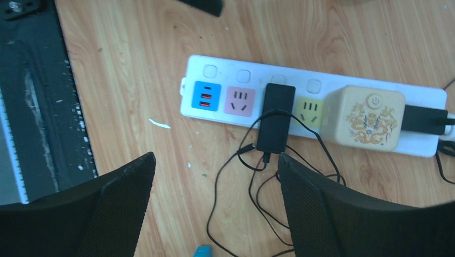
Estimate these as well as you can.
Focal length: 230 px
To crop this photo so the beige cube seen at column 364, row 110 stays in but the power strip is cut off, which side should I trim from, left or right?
Left
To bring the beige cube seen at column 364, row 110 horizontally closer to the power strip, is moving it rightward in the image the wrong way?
Yes
